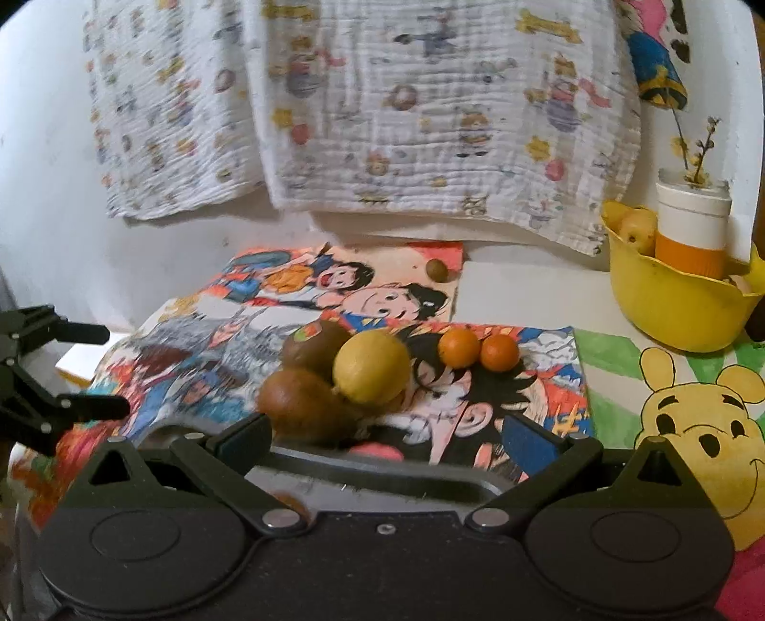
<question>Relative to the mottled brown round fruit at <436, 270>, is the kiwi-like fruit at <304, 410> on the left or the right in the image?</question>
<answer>left</answer>
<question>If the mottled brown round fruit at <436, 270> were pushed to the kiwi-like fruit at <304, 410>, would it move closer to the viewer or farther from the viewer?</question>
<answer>closer</answer>
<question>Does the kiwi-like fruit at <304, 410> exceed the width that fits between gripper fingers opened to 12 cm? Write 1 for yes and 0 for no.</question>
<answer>0</answer>
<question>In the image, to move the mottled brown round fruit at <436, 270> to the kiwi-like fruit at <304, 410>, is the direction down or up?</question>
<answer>down</answer>
